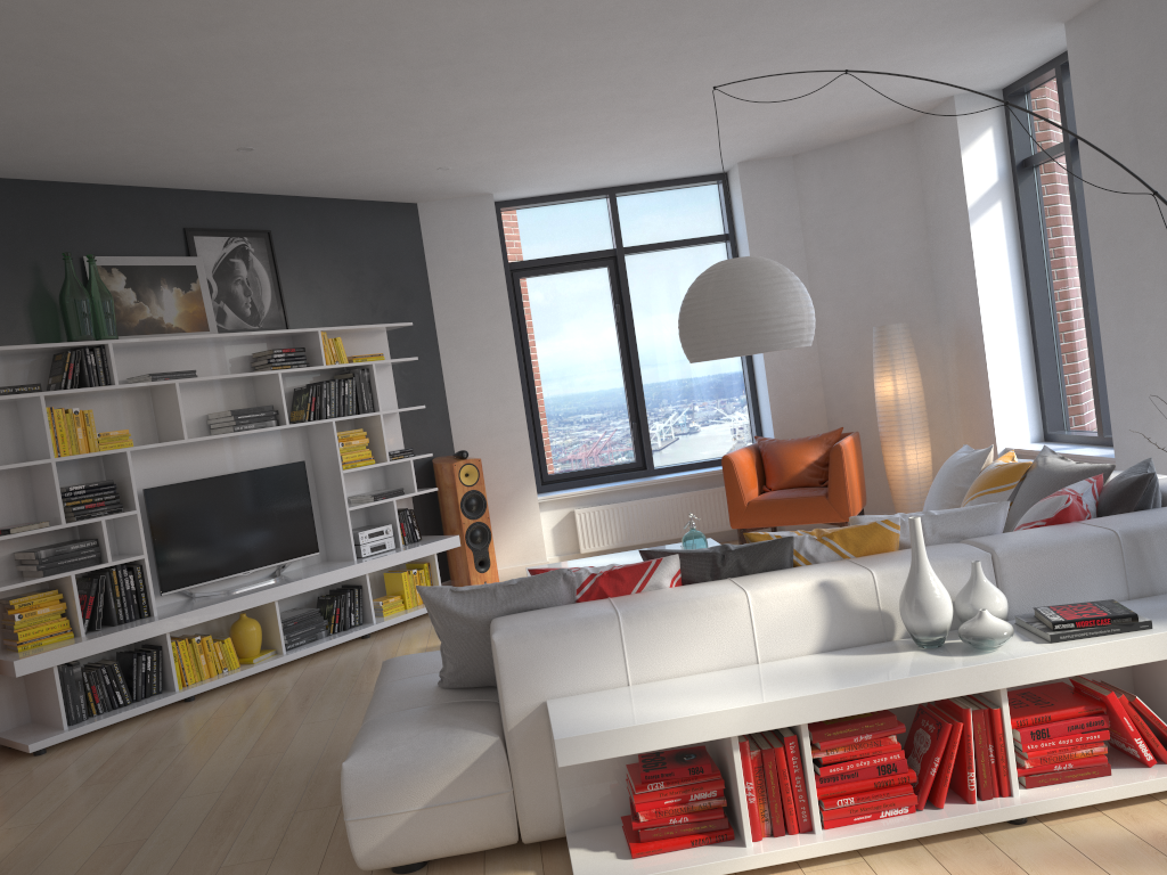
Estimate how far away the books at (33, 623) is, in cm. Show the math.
Endpoints: (3, 627), (63, 617)
True size ≈ 31.7 cm
Size in the image = √((63 − 3)² + (627 − 617)²) = 61 px
Focal length ≈ 1010 px
Depth = focal length × true size / size in the image = 1010 × 31.7 / 61 = 524.9 cm
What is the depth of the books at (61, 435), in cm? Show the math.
Endpoints: (57, 408), (67, 455)
True size ≈ 26.1 cm
Size in the image = √((67 − 57)² + (455 − 408)²) = 48 px
Depth = focal length × true size / size in the image = 1010 × 26.1 / 48 = 549.2 cm
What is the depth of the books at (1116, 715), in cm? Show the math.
Endpoints: (1086, 678), (1146, 765)
True size ≈ 32.2 cm
Size in the image = √((1146 − 1086)² + (765 − 678)²) = 106 px
Depth = focal length × true size / size in the image = 1010 × 32.2 / 106 = 306.8 cm
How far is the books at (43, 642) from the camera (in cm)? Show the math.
Endpoints: (5, 647), (73, 637)
True size ≈ 36.3 cm
Size in the image = √((73 − 5)² + (647 − 637)²) = 69 px
Depth = focal length × true size / size in the image = 1010 × 36.3 / 69 = 531.3 cm
